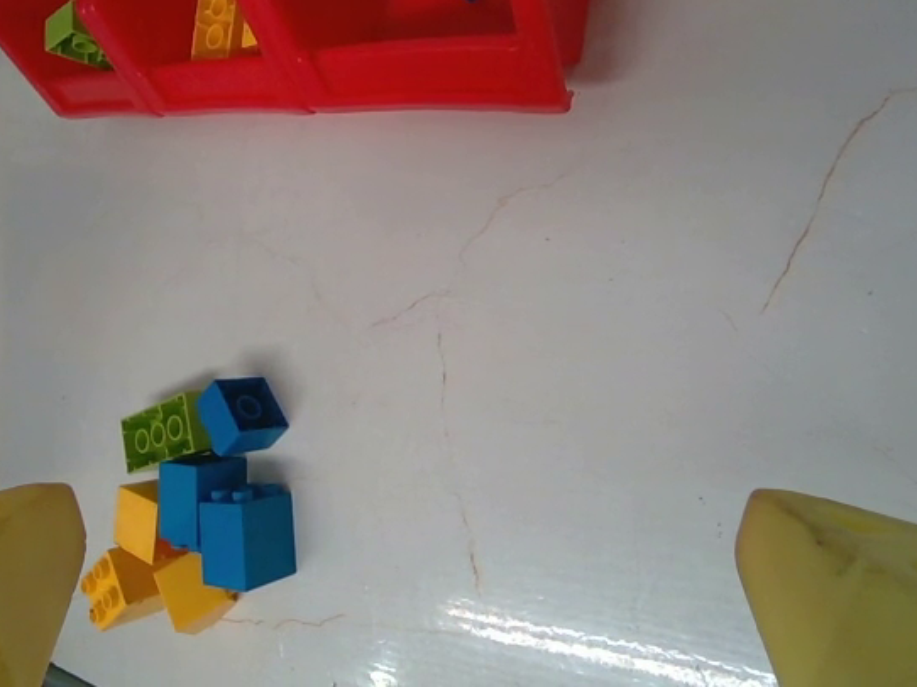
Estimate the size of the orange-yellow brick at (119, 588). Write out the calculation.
Real size ≈ 3.7 cm
Edge pixels: (107, 552), (129, 619)
Size in pixels = √((129 - 107)² + (619 - 552)²) = 71 px
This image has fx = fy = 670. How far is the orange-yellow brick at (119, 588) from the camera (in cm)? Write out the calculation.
Distance from the camera = focal length · real size / size in pixels = 670 · 3.7 / 71 = 34.9 cm
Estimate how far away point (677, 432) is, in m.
0.220
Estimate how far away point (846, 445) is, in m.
0.191
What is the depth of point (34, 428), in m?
0.493
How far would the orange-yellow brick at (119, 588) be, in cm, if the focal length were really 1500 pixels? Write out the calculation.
Distance from the camera = focal length · real size / size in pixels = 1500 · 3.7 / 71 = 78.2 cm
